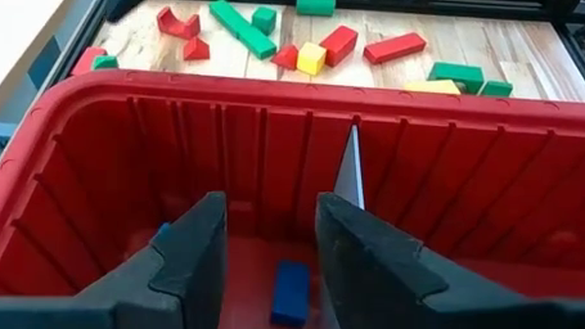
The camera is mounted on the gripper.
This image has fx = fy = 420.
Suppose the image were accidentally flipped horizontally. Would the blue block at (288,314) then show up to the right or left of the red block at (386,50)?
A) left B) right

B)

To crop this photo so the green block at (466,75) stays in but the blue block at (288,314) is cut off, which side should I trim from, right or left?
A) right B) left

B)

After a horizontal flip of this frame, like a selfie preview, where would the red block at (386,50) appear: right or left?
A) left B) right

A)

